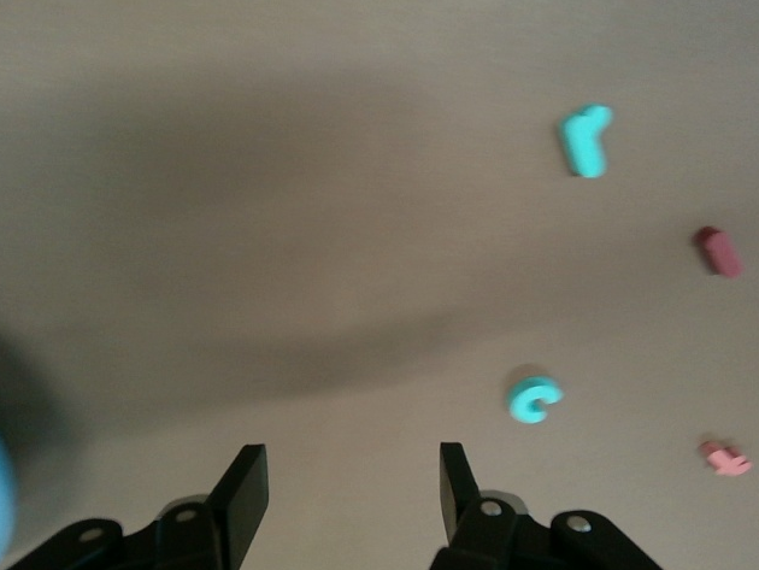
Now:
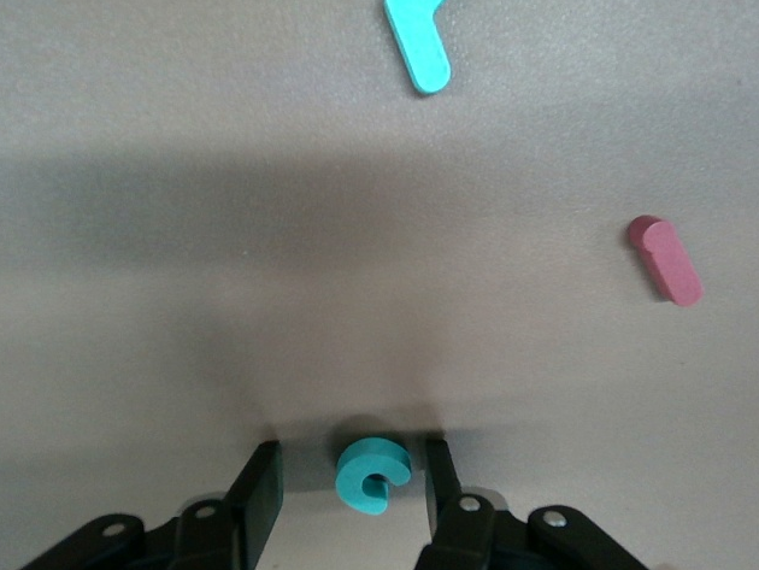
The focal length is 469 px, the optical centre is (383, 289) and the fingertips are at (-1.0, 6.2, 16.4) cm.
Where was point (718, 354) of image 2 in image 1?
[745, 303]
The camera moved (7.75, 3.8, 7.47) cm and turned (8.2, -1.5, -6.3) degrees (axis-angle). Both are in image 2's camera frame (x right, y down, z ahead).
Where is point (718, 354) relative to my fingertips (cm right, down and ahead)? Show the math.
In image 1: (745, 303)
Lens distortion: small
With the camera's turn undone = (745, 303) rotated by (-8.2, 1.5, 6.3) degrees = (765, 414)
Shift in y = 414 − 354 = 60 px
Pixels from centre = 414 − 289 = 125 px
Depth = (focal length × move down − pixels from centre × move ahead) / shift = (469 × 3.8 − 125 × 7.47) / 60 = (1782.2 − 933.75) / 60 = 848.45 / 60 = 14.1 cm
Right of the camera = (x − centre x) × depth / focal length = (718 − 383) × 14.1 / 469 = 10.1 cm
Down from the camera = (y − centre y) × depth / focal length = (354 − 289) × 14.1 / 469 = 2.0 cm
Offset = (right, down, depth) − fingertips = (10.1, 2.0, 14.1) − (-1.0, 6.2, 16.4) = (11.1, -4.2, -2.3) cm
Between the fingers? no
